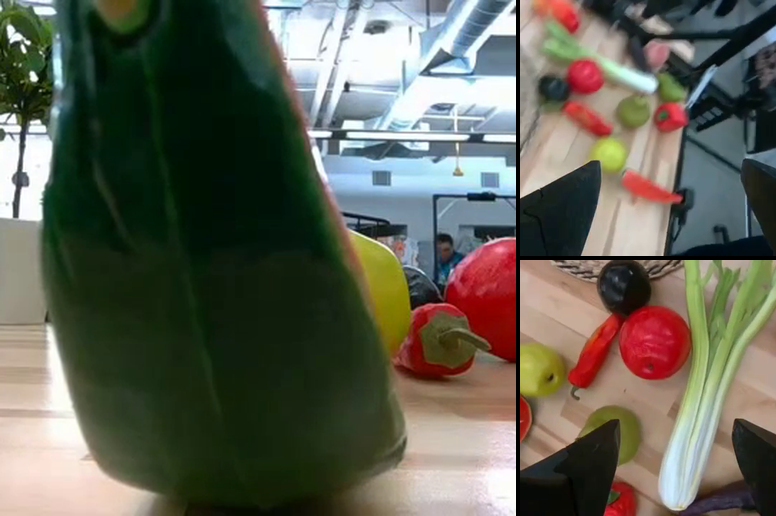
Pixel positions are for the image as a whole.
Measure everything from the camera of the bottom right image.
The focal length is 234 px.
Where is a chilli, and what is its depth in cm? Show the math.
Pixel: (594, 350)
Edges: (582, 349), (604, 360)
Size in pixels = sqrt((604 - 582)**2 + (360 - 349)**2) = 25 px
True size ~ 3.1 cm
Depth = focal length * true size / size in pixels = 234 * 3.1 / 25 = 29.0 cm
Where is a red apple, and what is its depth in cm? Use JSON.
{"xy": [653, 342], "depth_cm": 23.5}
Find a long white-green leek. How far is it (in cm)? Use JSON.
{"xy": [700, 412], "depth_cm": 27.2}
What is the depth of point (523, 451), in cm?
40.7
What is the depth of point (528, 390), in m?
0.309
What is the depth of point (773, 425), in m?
0.283
